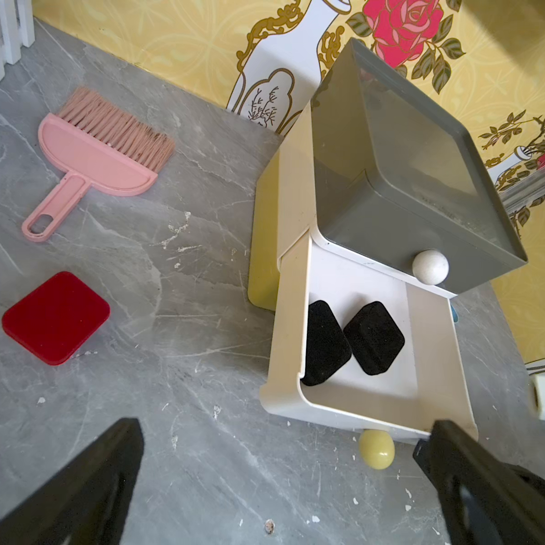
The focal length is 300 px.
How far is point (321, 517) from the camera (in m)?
0.301
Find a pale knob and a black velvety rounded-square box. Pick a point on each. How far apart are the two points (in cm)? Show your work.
Pale knob: pixel (430, 267), depth ≈ 26.4 cm
Black velvety rounded-square box: pixel (373, 334), depth ≈ 30.4 cm
Offset in the image plane ≈ 7.3 cm
Depth offset = 30.4 - 26.4 = 4.0 cm
Distance = √(offset in the image plane² + depth offset²) = √(7.3² + 4.0²) = 8.3 cm
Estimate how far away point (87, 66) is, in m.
0.395
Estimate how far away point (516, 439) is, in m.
0.519
